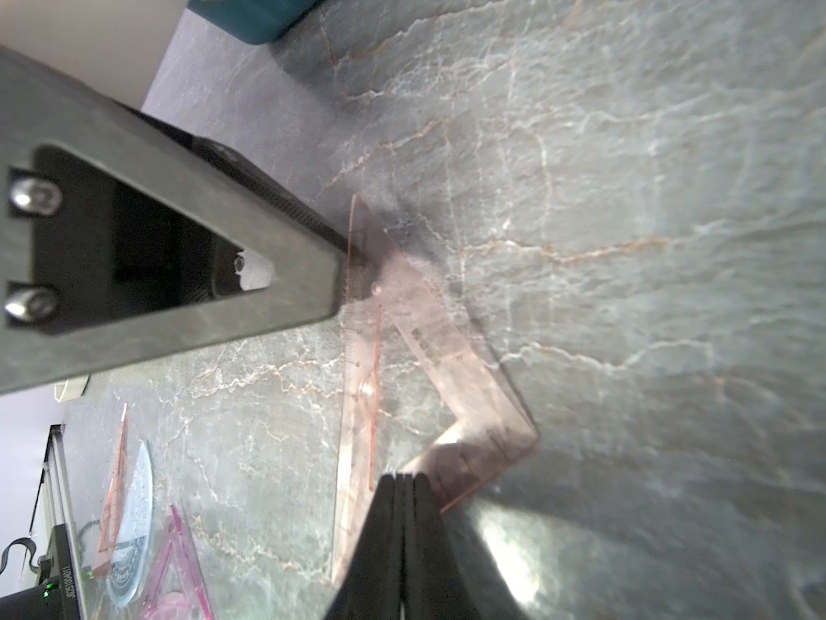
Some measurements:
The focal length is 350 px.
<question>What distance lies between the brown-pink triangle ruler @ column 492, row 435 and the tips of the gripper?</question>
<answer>Around 1.2 in</answer>
